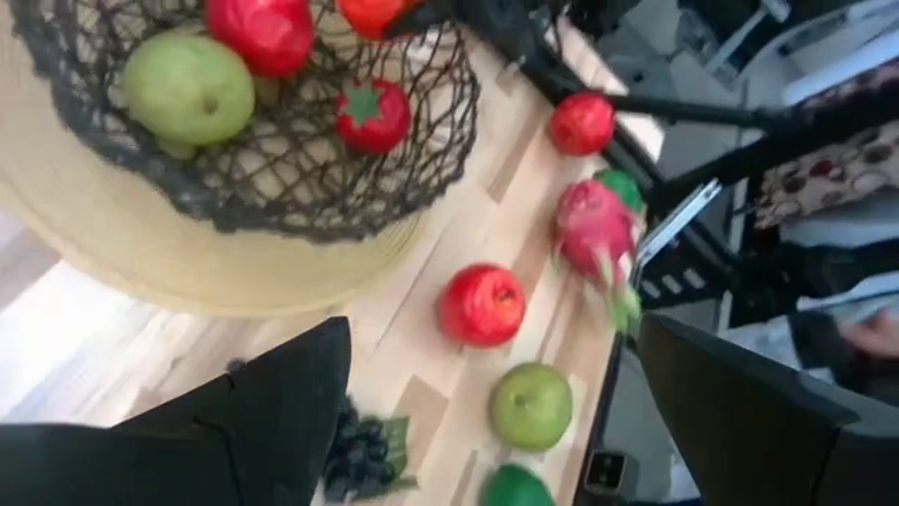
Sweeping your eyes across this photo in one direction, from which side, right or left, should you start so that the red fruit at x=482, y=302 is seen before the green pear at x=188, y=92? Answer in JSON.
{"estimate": "right"}

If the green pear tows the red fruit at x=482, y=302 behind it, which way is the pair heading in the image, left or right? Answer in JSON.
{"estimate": "left"}

